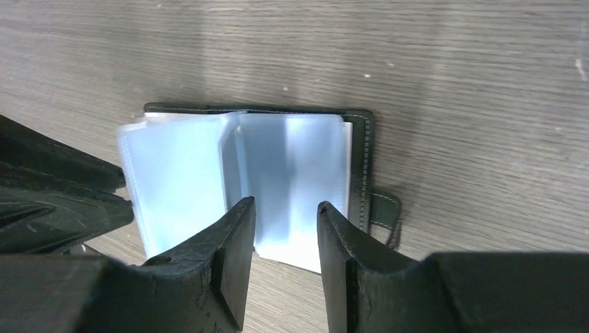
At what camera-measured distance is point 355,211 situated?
16.2 centimetres

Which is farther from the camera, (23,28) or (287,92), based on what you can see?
(23,28)

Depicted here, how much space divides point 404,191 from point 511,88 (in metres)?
0.063

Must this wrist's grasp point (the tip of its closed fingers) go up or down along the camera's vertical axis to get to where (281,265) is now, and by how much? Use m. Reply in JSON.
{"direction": "down", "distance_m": 0.049}

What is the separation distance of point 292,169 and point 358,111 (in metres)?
0.048

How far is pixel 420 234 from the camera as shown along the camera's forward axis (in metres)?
0.156

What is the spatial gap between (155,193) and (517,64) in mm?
178

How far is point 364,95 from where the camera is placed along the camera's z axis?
145 millimetres

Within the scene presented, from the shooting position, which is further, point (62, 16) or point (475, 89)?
point (62, 16)

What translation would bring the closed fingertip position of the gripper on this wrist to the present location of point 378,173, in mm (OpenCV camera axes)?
(49, -16, 6)

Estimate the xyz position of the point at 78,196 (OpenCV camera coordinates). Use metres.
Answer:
(-0.094, 0.012, 0.132)

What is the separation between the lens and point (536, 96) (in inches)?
4.54

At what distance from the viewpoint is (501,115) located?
12.3 centimetres

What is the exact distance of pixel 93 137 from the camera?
263 mm

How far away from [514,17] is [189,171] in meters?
0.160

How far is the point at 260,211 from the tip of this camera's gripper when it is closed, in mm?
45

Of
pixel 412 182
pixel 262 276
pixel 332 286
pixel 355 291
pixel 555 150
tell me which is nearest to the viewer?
pixel 355 291

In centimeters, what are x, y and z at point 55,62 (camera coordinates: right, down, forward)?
(-20.0, -9.2, 25.2)

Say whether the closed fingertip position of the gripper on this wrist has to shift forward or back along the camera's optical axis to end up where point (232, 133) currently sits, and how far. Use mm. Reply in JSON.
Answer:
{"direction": "forward", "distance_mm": 23}

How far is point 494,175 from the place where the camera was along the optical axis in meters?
0.131

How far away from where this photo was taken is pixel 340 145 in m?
0.153

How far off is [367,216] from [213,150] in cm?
9.0

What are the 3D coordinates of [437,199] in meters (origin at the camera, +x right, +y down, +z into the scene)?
(0.072, 0.014, 0.146)

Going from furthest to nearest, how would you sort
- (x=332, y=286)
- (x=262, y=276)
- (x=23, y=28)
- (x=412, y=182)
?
1. (x=23, y=28)
2. (x=262, y=276)
3. (x=412, y=182)
4. (x=332, y=286)

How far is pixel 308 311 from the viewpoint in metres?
0.214

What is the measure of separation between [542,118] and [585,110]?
0.040 feet

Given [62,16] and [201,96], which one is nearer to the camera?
[201,96]
